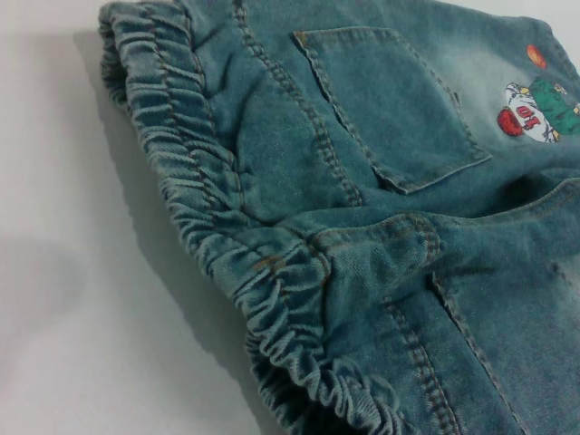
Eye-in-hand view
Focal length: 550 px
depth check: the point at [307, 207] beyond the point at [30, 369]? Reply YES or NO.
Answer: YES
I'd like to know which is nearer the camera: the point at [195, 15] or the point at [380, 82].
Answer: The point at [195, 15]
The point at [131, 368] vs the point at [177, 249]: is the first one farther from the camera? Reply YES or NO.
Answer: NO
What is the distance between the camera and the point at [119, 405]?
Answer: 18.5 cm
